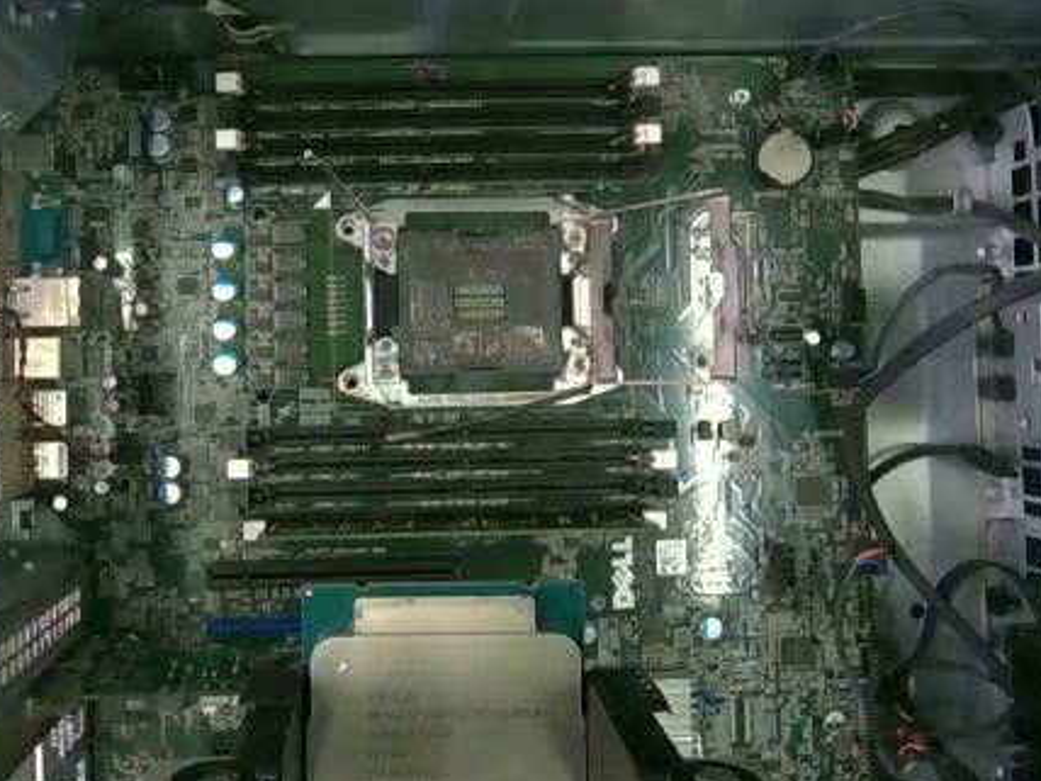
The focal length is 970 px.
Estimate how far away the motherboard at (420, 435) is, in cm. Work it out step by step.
Actual size ~ 29.7 cm
Opposite edges: (20, 435), (845, 435)
Apparent size = 845 - 20 = 825 px
Depth = focal length * actual size / apparent size = 970 * 29.7 / 825 = 34.9 cm
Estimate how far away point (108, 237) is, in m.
0.352
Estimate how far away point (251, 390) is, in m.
0.350
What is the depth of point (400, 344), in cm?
34.9
